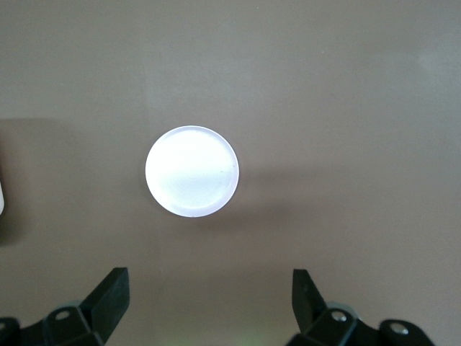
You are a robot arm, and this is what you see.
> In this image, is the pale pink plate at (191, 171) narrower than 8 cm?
No.
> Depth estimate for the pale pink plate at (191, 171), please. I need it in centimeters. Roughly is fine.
57 cm.
